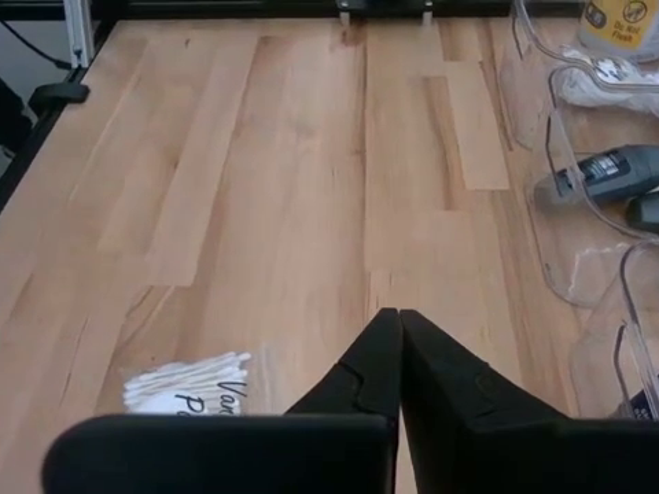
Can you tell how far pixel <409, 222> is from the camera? The distance between the lens and pixel <409, 222> is 385 millimeters.
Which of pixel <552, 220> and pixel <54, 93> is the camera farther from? Of pixel <552, 220> and pixel <54, 93>, the one with the larger depth is pixel <54, 93>.
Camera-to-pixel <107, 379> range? From the lens, pixel <107, 379> is about 325 millimeters away.
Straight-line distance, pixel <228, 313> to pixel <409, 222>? The 3D distance between pixel <228, 313> and pixel <409, 222> comes to 168 millimeters.
